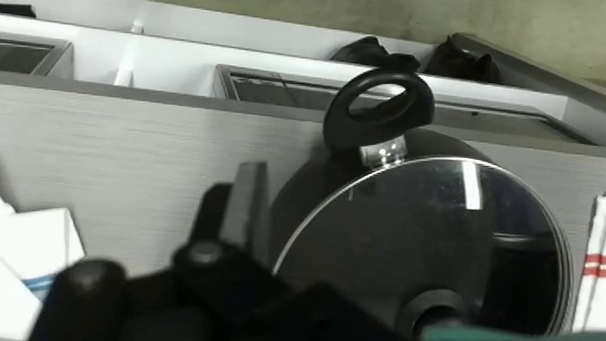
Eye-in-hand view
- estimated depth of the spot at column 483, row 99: 1149 mm
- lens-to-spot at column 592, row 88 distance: 1128 mm
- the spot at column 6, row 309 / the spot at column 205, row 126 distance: 206 mm
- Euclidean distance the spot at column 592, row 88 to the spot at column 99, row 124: 898 mm
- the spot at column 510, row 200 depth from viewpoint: 529 mm
